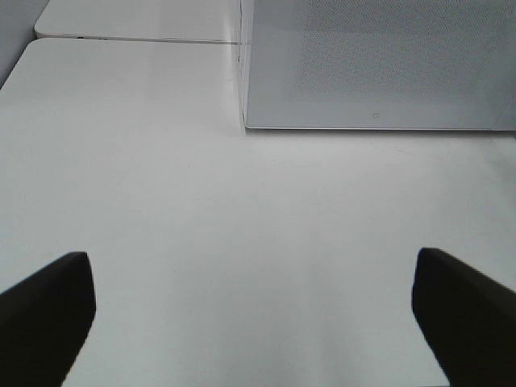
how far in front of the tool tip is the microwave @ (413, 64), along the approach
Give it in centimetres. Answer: 37
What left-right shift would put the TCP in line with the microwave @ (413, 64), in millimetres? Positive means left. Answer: -186
